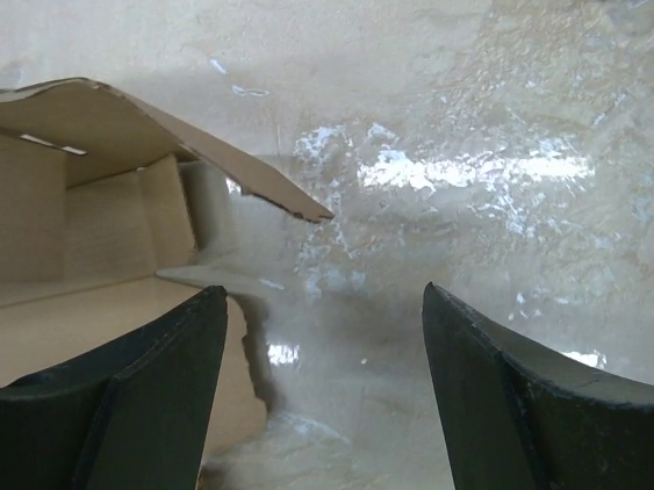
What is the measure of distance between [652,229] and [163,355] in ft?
0.573

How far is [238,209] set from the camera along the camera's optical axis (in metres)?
0.203

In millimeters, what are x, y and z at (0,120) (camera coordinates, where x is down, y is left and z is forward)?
(-36, 93, 128)

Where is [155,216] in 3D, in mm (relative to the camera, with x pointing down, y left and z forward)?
(-13, 80, 211)

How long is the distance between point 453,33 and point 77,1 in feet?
0.579

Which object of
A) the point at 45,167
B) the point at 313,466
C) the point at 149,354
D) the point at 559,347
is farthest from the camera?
the point at 313,466

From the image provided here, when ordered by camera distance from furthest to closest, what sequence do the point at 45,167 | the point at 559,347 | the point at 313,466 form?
the point at 313,466 > the point at 559,347 > the point at 45,167

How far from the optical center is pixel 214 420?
0.208 m

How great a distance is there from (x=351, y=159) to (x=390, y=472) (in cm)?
13.3

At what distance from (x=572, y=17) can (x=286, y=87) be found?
115 mm

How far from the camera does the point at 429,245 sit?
0.186m

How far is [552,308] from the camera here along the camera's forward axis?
17.7 cm

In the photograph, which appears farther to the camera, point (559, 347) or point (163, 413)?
point (559, 347)

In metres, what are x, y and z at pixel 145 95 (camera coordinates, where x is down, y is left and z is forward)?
(-0.069, 0.084, 0.209)

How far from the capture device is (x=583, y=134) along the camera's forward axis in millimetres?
172

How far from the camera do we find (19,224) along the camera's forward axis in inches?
5.44

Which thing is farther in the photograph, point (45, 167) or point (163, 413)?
point (45, 167)

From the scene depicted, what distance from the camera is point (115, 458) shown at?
72 mm

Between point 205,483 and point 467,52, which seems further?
point 205,483

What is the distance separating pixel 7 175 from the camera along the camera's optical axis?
0.448 ft

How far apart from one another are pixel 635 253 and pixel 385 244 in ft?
0.310

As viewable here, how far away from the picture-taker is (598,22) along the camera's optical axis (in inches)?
6.65

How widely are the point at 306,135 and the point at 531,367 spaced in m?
0.140
